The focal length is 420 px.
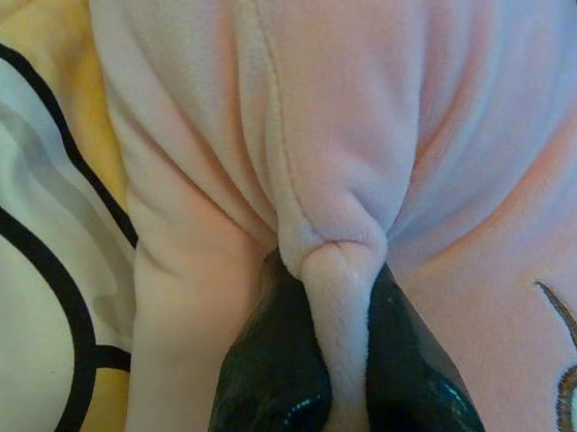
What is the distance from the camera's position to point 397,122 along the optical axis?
7.1 cm

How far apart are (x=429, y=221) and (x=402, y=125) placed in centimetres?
3.2

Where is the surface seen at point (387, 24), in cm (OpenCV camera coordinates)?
(1.6, -3.1, 6.7)

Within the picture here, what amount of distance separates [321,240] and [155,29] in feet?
0.164

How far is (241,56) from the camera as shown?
71mm

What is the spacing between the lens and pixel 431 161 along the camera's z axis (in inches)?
3.30

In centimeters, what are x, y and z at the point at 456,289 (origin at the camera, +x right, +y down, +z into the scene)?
(4.0, 1.7, 9.9)

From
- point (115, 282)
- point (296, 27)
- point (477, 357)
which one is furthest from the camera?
point (115, 282)

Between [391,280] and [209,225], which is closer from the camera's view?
[391,280]

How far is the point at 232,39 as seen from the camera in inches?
2.80

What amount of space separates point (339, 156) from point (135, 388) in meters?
0.075

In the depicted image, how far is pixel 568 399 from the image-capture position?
0.282 feet

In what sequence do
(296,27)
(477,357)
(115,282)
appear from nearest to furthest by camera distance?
(296,27)
(477,357)
(115,282)

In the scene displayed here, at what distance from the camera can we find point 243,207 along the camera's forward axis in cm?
9.7

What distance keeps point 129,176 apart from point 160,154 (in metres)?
0.011

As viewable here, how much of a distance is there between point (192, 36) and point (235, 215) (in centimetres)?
4.1

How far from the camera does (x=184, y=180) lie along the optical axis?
0.102 metres

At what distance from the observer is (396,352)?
61 millimetres

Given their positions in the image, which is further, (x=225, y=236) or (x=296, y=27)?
(x=225, y=236)

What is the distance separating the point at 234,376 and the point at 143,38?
64 mm

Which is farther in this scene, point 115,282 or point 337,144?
point 115,282

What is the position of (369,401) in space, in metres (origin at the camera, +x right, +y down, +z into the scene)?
(0.012, 0.027, 0.060)

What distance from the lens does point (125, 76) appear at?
89mm
